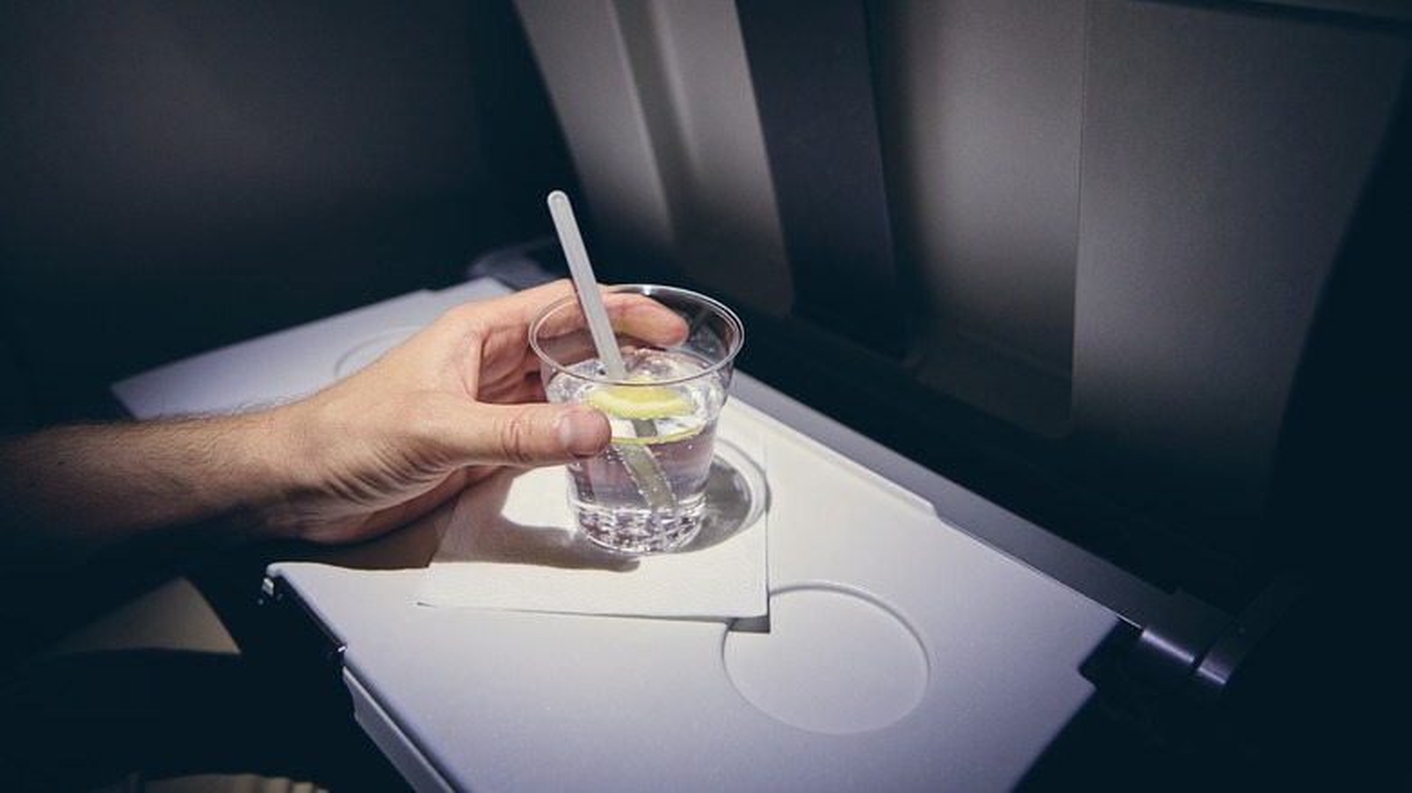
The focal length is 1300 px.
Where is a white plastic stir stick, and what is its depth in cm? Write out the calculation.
Pixel: (607, 353)
Endpoints: (556, 191), (661, 506)
Apparent size = sqrt((661 - 556)^2 + (506 - 191)^2) = 332 px
True size: about 12.4 cm
Distance = focal length * true size / apparent size = 1300 * 12.4 / 332 = 48.6 cm
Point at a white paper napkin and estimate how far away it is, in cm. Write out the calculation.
Pixel: (594, 580)
Endpoints: (431, 565), (764, 529)
Apparent size = sqrt((764 - 431)^2 + (565 - 529)^2) = 335 px
True size: about 12.2 cm
Distance = focal length * true size / apparent size = 1300 * 12.2 / 335 = 47.3 cm
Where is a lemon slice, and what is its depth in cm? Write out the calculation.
Pixel: (639, 401)
Endpoints: (583, 397), (694, 406)
Apparent size = sqrt((694 - 583)^2 + (406 - 397)^2) = 111 px
True size: about 4.0 cm
Distance = focal length * true size / apparent size = 1300 * 4.0 / 111 = 46.8 cm
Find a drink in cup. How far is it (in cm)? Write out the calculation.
Pixel: (643, 417)
Endpoints: (641, 553), (645, 285)
Apparent size = sqrt((645 - 641)^2 + (553 - 285)^2) = 268 px
True size: about 9.8 cm
Distance = focal length * true size / apparent size = 1300 * 9.8 / 268 = 47.5 cm
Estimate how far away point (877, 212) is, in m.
0.516
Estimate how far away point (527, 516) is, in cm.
49.8
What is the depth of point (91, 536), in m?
0.528
